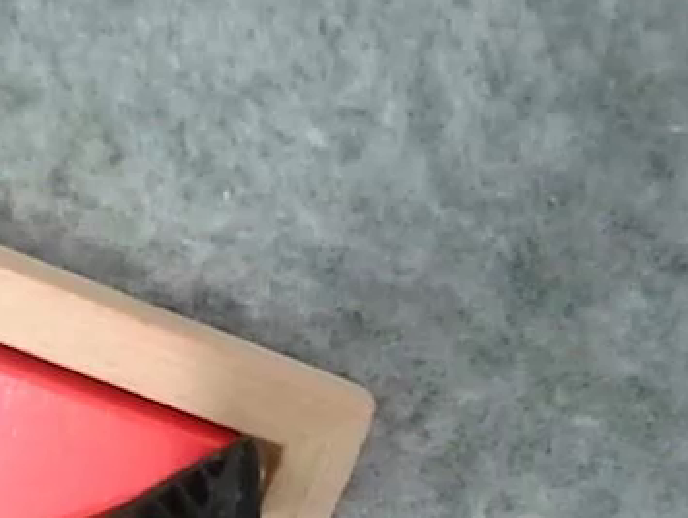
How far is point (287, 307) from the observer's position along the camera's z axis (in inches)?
4.87

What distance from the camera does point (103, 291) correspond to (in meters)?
0.116

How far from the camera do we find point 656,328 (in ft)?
0.418

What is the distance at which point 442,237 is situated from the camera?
123 millimetres

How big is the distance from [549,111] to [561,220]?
0.015 meters

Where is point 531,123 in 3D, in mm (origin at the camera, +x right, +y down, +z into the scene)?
(25, -18, 121)

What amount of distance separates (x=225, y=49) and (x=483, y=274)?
47 millimetres

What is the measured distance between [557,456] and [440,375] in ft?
0.073

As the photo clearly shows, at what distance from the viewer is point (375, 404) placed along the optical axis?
0.127m

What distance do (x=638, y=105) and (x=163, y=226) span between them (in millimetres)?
66

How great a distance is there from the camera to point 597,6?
0.118m

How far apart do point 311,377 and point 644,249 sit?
50 millimetres

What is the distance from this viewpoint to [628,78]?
0.120m

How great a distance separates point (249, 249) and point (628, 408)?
6.1cm

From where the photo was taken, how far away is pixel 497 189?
0.122 meters

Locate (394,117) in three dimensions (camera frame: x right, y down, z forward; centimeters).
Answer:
(0.7, -1.9, 12.0)

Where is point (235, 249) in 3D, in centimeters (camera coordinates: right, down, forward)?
(-1.5, -0.1, 12.2)

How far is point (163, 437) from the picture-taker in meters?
0.116
